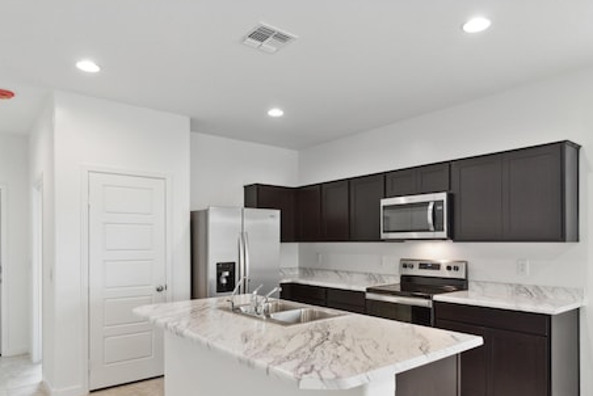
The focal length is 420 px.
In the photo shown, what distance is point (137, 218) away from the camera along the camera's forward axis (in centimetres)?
419

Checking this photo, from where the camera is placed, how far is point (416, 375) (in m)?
1.83

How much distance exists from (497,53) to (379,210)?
2.01m

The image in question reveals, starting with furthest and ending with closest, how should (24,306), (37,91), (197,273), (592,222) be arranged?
(24,306)
(197,273)
(37,91)
(592,222)

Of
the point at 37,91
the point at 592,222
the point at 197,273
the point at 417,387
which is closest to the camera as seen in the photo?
the point at 417,387

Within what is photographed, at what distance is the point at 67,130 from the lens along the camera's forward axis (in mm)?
3860

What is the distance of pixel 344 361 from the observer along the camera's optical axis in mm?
1633

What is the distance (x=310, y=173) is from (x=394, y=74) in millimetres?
2778

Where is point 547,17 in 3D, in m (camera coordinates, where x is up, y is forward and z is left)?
(1.07, 2.56, -1.50)

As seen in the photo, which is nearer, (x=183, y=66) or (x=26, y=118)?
(x=183, y=66)

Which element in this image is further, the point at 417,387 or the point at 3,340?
the point at 3,340

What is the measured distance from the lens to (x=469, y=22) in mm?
2640

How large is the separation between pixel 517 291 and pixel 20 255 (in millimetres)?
5632

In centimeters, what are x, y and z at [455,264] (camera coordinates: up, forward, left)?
(-64, 405, -154)

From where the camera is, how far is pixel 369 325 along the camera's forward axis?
2313mm

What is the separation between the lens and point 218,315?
269cm

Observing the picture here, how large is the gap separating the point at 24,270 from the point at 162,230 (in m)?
2.36

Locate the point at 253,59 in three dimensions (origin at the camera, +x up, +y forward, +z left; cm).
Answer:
(102, 320, 31)

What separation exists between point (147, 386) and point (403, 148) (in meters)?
3.59

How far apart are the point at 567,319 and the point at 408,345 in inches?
76.1

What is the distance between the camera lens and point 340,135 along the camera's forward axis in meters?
5.47

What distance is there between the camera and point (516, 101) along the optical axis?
3.75 metres
